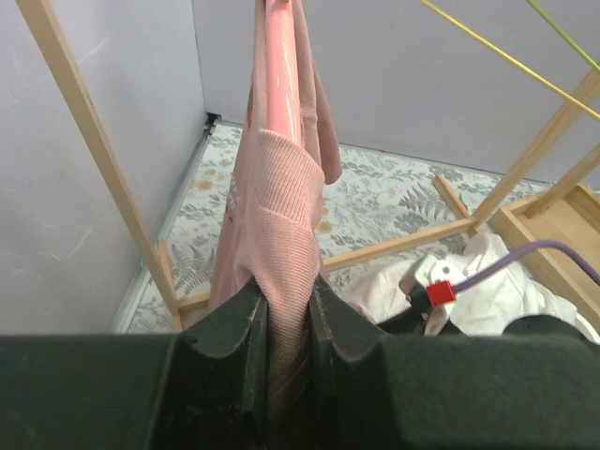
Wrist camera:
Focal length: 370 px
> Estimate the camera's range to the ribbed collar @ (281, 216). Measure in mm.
108 millimetres
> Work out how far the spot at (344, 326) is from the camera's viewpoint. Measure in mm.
83 millimetres
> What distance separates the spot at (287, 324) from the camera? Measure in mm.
101 millimetres
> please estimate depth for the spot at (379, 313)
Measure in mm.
539 millimetres
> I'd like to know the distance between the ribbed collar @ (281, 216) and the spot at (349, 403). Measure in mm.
65 millimetres
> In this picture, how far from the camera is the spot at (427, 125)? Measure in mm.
817 millimetres
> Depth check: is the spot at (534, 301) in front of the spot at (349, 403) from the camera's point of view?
no
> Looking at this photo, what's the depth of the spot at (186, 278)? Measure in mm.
636 millimetres
